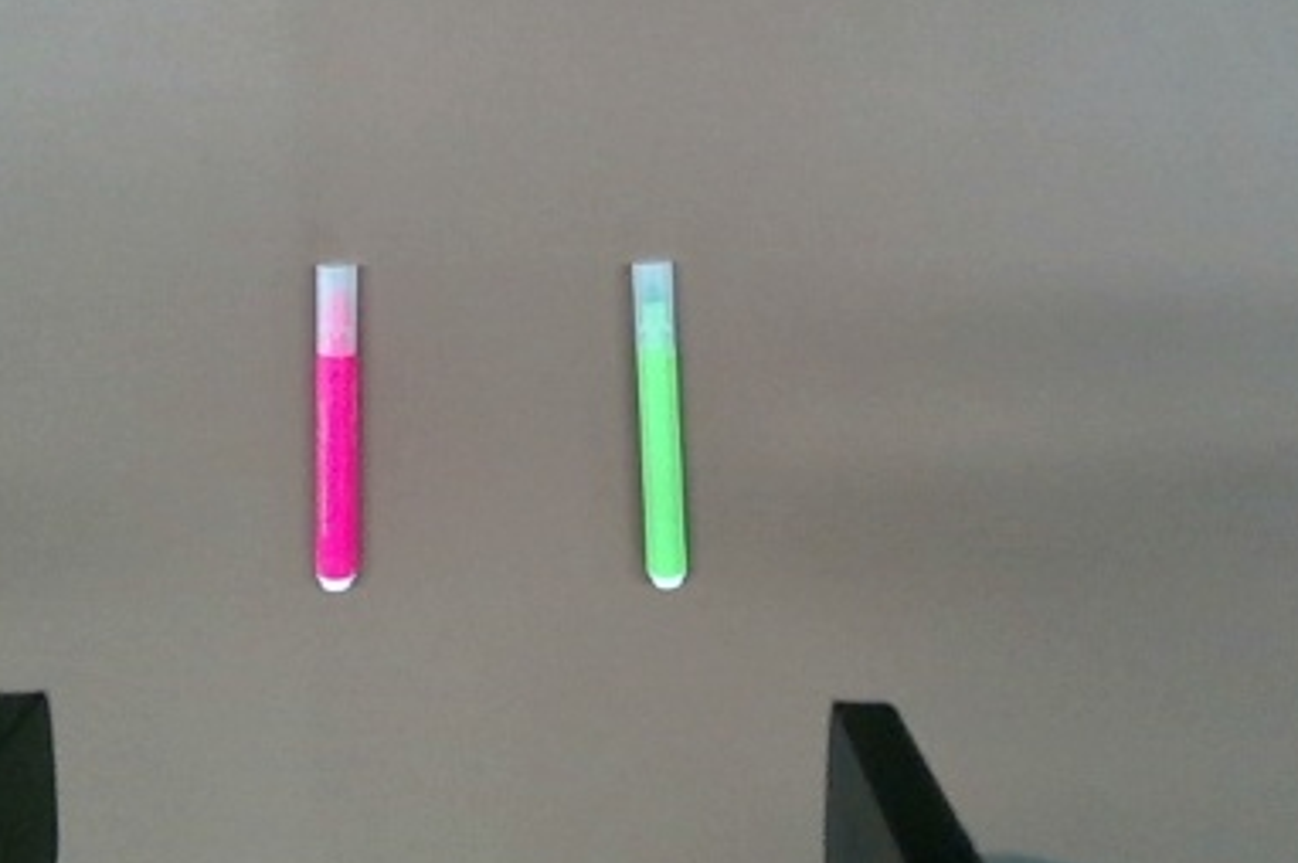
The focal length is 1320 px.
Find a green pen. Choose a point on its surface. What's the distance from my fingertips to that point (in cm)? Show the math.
Where the fingertips would meet: at (455, 735), depth ≈ 16.4 cm
Green pen: at (650, 276), depth ≈ 51.8 cm
Forward = object depth - fingertip depth = 51.8 - 16.4 = 35.4 cm
Right of the fingertips ≈ 5.3 cm
Down from the fingertips ≈ -5.2 cm
Distance = √(forward² + right² + down²) = √(35.4² + 5.3² + (-5.2)²) = 36.2 cm
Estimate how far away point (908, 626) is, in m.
0.540
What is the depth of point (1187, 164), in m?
0.513
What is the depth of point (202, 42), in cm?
51.1
